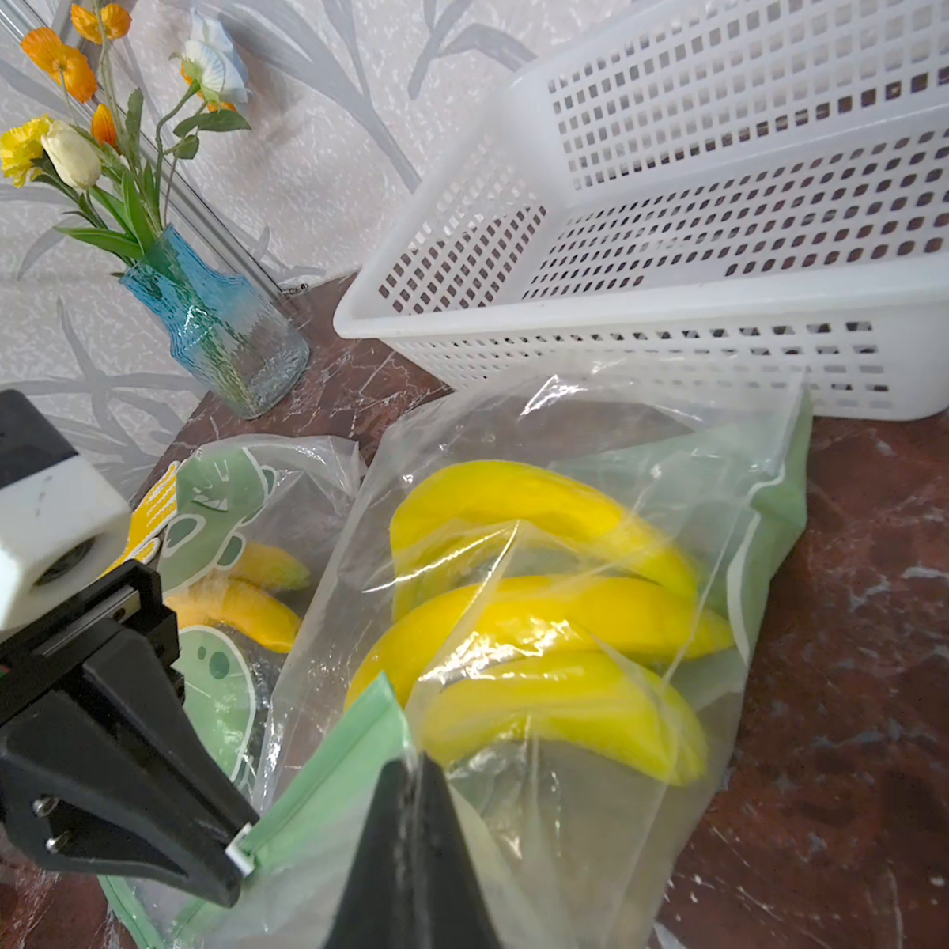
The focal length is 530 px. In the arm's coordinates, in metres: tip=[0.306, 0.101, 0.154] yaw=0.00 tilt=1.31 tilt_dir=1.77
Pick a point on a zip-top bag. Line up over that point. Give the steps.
Zip-top bag: at (569, 511)
Where the gripper would land: (660, 911)
Offset right in the image ≈ 0.016 m, after correcting for the viewing angle (in raw pixels, the point is left of the landing spot)
Offset up in the image ≈ 0.118 m
Image right, in the arm's axes = (cos(yaw), sin(yaw)) = (cos(0.00), sin(0.00)) = (1.000, 0.000)
Image up, in the arm's axes = (-sin(yaw), cos(yaw)) = (0.000, 1.000)
Move = offset right * image right + offset up * image up = 0.016 * (1.000, 0.000) + 0.118 * (0.000, 1.000) = (0.016, 0.118) m
New position = tip + move = (0.306, 0.101) + (0.016, 0.118) = (0.322, 0.219) m
Distance to move = sqrt(0.016^2 + 0.118^2) = 0.119 m
Already lined up (within 0.02 m)? 0.119 >= 0.02, so no
